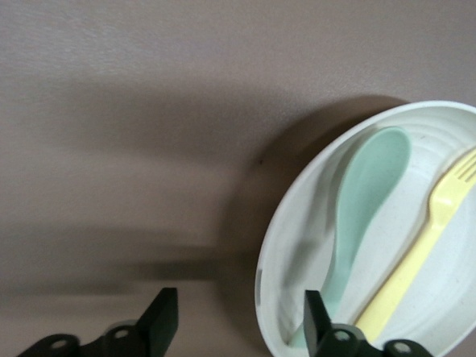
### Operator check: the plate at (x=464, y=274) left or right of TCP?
Measured against the claw, the plate at (x=464, y=274) lies right.

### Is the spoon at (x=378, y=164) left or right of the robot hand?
Relative to the end effector, the spoon at (x=378, y=164) falls on the right.

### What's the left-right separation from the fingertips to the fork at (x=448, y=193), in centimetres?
For the fingers to line up with the fork at (x=448, y=193), the hand should shift 13.8 cm to the right.

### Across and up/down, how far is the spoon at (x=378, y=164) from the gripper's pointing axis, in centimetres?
The alignment correction needed for the spoon at (x=378, y=164) in the end effector's frame is 7.8 cm to the right and 7.9 cm up.

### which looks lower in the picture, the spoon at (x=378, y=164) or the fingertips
In the picture, the fingertips appear lower than the spoon at (x=378, y=164).

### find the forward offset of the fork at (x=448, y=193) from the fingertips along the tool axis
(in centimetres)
Moving straight along its axis, the tool tip reaches the level of the fork at (x=448, y=193) after 5.2 cm.

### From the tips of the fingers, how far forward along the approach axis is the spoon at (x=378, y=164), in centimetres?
Moving straight along its axis, the tool tip reaches the level of the spoon at (x=378, y=164) after 2.1 cm.

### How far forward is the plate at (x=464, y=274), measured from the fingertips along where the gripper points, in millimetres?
Along the gripper's pointing direction, the plate at (x=464, y=274) lies ahead of the fingertips by 79 mm.

